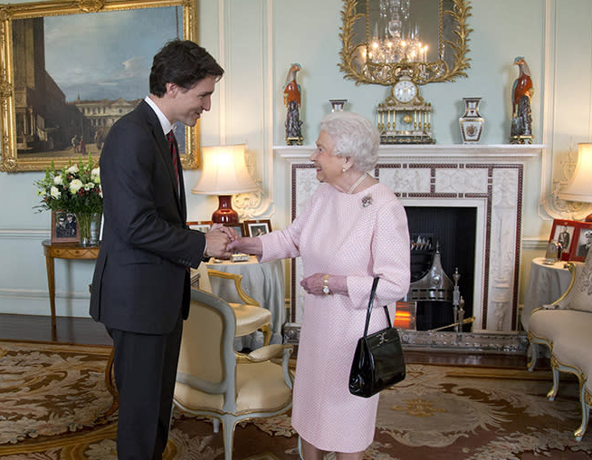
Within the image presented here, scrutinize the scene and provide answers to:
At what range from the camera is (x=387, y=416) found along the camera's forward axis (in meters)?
3.57

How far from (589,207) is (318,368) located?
3.79m

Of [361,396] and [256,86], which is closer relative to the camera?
[361,396]

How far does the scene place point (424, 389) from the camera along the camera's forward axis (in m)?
4.03

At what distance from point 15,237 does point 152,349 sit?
15.1 ft

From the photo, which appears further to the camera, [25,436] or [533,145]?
[533,145]

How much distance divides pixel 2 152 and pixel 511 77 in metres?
4.73

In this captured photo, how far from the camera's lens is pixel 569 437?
331cm

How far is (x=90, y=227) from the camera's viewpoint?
5205 millimetres

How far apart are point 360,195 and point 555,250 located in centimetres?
305

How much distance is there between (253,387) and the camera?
2.69 m

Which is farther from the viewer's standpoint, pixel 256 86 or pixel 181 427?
pixel 256 86

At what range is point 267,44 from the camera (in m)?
5.56

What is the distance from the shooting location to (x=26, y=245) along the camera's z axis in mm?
6188

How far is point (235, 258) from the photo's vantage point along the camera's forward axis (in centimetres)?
493

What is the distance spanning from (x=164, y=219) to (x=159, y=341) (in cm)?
43

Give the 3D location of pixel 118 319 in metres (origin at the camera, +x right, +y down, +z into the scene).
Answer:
(-0.61, 0.30, 2.13)

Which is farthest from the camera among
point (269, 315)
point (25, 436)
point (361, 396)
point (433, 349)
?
point (433, 349)

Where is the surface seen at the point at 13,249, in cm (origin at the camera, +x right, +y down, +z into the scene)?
(-283, 19, 621)

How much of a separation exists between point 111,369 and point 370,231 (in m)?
2.20

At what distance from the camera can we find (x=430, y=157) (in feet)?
16.8

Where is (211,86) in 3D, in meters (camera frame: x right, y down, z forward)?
(-0.31, -0.52, 2.28)

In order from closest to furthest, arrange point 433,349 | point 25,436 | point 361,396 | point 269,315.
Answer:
point 361,396 → point 25,436 → point 269,315 → point 433,349
